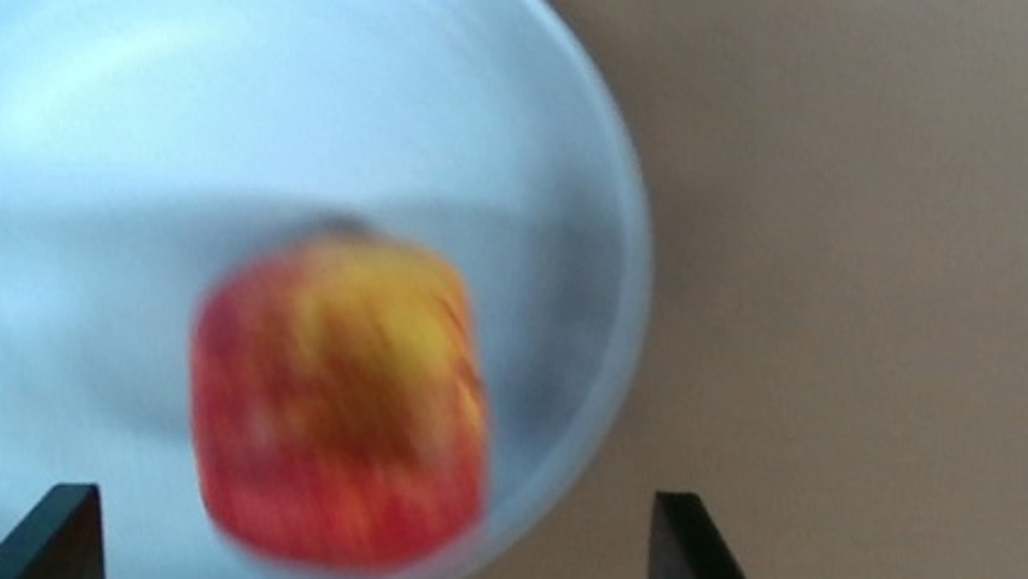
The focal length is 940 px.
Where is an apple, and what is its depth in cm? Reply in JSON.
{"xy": [341, 411], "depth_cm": 22.1}
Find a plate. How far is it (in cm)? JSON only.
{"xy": [136, 68], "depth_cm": 21.7}
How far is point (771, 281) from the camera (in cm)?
27.0
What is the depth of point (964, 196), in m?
0.268
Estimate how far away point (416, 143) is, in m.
0.233
